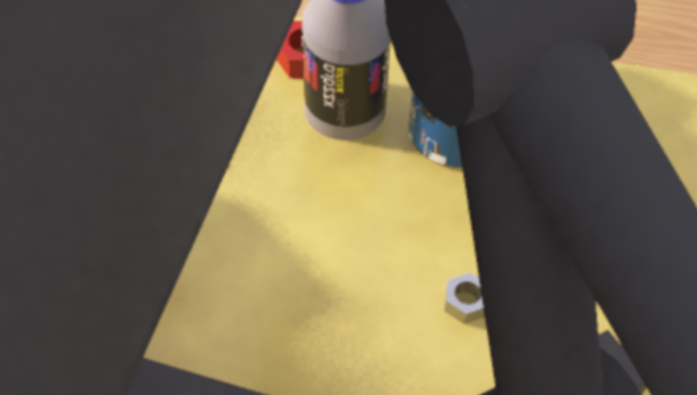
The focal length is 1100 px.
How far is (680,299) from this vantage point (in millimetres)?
362

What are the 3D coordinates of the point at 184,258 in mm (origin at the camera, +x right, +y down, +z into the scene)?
(-80, 30, 530)

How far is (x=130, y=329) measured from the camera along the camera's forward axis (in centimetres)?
47.3

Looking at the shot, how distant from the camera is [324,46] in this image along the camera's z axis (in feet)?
2.271

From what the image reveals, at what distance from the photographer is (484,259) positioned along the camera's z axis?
0.426 metres

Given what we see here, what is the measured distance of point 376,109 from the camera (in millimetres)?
752

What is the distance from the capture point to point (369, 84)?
2.369 ft

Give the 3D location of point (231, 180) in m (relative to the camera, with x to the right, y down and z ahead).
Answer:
(-0.080, -0.011, 0.742)

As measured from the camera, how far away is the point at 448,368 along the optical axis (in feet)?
2.185

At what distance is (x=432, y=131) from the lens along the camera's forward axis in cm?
72.7

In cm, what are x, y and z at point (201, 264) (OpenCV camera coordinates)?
(-9.5, 4.3, 70.3)

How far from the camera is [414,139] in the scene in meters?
0.753
